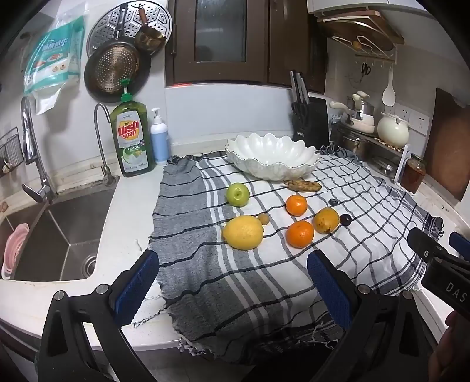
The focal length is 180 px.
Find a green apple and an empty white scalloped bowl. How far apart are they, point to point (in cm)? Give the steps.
Green apple: at (237, 194), depth: about 36.2 cm
Empty white scalloped bowl: at (272, 155), depth: about 59.9 cm
Gap in the image plane: about 18.9 cm
Depth gap = 59.9 - 36.2 = 23.7 cm
Straight-line distance = sqrt(gap in the image plane^2 + depth gap^2) = sqrt(18.9^2 + 23.7^2) = 30.3 cm
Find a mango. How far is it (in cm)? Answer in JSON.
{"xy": [326, 220], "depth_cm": 30.1}
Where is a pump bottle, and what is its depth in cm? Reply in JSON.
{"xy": [159, 140], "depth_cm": 50.7}
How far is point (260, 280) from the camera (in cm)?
23.8
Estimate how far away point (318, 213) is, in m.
0.32
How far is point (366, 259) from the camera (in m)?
0.25
